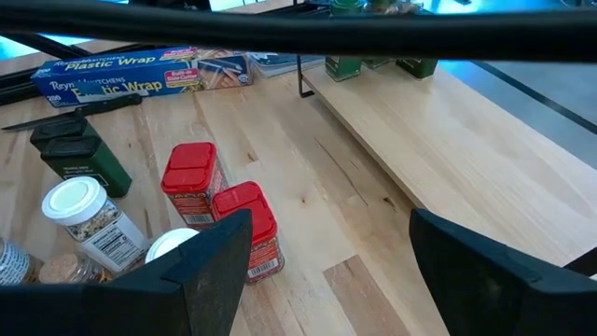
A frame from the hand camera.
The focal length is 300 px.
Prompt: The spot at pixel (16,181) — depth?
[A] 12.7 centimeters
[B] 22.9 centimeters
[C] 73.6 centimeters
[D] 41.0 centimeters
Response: D

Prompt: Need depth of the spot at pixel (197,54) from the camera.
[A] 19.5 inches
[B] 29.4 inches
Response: A

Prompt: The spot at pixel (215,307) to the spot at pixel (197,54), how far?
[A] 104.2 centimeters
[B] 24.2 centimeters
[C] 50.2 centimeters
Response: C

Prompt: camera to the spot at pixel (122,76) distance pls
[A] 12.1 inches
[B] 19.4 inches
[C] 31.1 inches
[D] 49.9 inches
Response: B

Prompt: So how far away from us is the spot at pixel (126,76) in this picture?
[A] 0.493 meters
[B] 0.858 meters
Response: A

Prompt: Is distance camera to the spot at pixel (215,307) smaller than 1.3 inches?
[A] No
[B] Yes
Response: A

